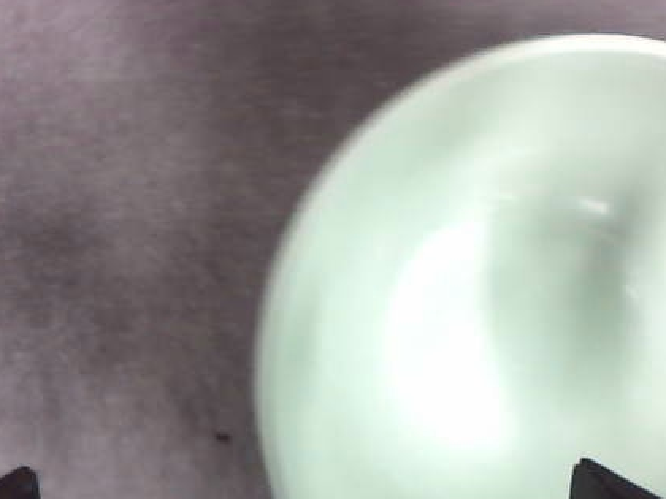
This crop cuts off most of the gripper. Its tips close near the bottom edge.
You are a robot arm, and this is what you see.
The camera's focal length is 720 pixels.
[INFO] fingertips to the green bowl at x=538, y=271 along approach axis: 0.084 meters
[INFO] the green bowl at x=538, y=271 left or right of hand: Right
